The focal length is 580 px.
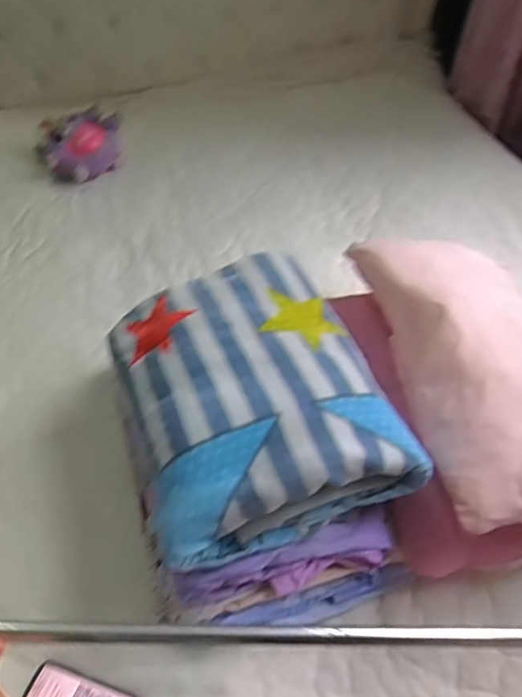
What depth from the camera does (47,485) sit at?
102.1 centimetres

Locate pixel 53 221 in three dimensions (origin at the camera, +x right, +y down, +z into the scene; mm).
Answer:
(-534, -320, 1525)

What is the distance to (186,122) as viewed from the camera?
1599mm

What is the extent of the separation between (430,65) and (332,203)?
18.67 inches

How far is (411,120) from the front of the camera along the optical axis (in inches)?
57.32

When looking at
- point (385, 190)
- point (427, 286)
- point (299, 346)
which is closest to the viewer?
point (299, 346)

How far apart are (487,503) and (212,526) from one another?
369mm

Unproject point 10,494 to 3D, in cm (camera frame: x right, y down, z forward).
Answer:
(-44.6, 26.1, 100.0)

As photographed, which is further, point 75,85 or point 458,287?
point 75,85

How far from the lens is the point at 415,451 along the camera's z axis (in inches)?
30.90

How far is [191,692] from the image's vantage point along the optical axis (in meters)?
0.766

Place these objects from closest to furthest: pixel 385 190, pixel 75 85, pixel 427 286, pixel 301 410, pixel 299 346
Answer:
pixel 301 410
pixel 299 346
pixel 427 286
pixel 385 190
pixel 75 85

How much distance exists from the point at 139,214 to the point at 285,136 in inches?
16.82

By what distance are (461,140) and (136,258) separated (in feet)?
2.745

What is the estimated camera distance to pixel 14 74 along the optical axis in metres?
1.637

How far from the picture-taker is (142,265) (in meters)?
1.408

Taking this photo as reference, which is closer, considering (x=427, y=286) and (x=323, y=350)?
(x=323, y=350)

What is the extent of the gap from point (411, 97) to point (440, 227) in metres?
0.333

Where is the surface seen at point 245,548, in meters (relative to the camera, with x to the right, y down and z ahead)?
(-0.021, 0.273, 0.760)

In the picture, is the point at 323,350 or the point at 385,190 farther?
the point at 385,190

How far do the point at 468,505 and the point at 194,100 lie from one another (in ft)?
4.332

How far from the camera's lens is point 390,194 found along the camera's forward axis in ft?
4.894

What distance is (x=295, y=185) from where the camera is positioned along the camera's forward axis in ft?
5.213
